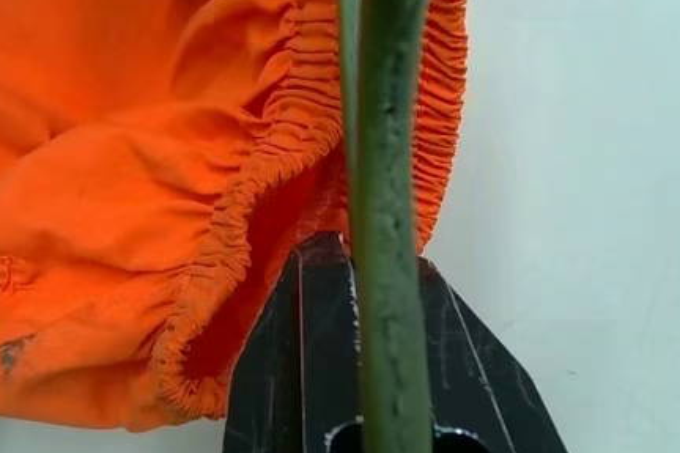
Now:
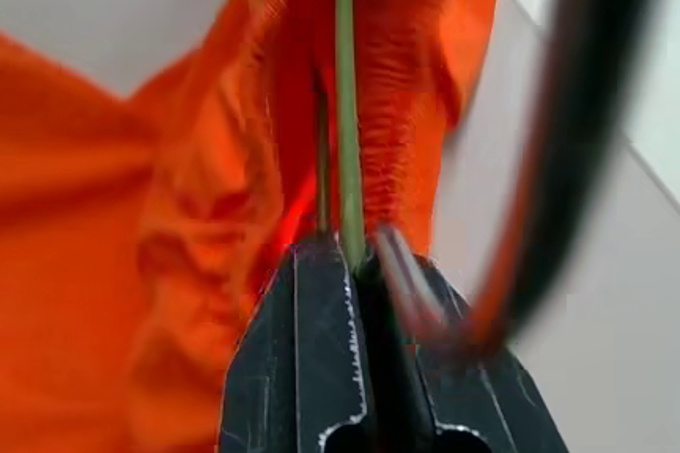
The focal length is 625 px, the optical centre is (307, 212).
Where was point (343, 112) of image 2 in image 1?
moved
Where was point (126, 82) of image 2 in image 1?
out of view
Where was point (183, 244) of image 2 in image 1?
moved
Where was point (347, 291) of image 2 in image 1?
on the gripper
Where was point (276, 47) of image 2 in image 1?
moved
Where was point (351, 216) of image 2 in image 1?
moved
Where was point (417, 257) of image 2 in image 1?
on the gripper
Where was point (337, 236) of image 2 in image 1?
on the gripper
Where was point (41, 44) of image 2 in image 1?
out of view
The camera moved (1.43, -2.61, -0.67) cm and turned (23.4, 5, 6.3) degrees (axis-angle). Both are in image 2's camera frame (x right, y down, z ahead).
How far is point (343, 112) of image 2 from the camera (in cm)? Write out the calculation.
Same point in image 1: it moved, so can't triangulate
Depth by eye: about 10.7 cm
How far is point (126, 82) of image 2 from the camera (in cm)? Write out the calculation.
Same point in image 1: out of view, so can't triangulate
Depth by eye: about 27.4 cm
